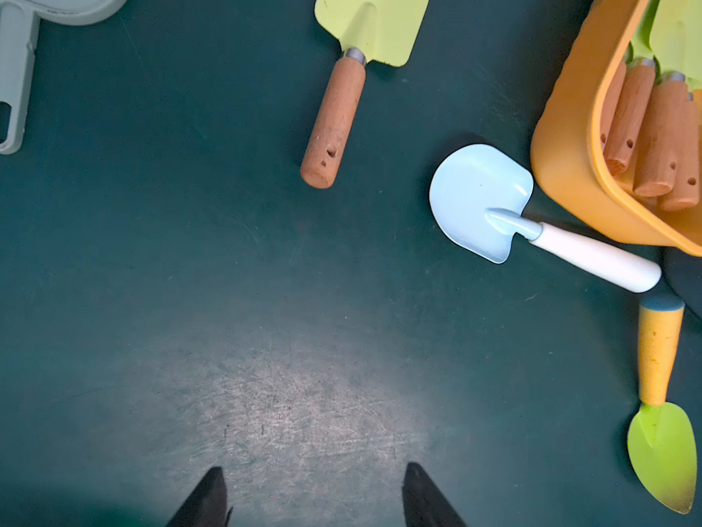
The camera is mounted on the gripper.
The alignment correction needed for the orange box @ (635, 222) in the tool frame is twenty-one centimetres to the right and two centimetres up.
The lateral offset of the shovel @ (480, 189) from the gripper fingertips is thirteen centimetres to the right.
The axial distance from the jaws to the orange box is fifteen centimetres.
To be level with the shovel @ (480, 189), the gripper must still advance nineteen centimetres.
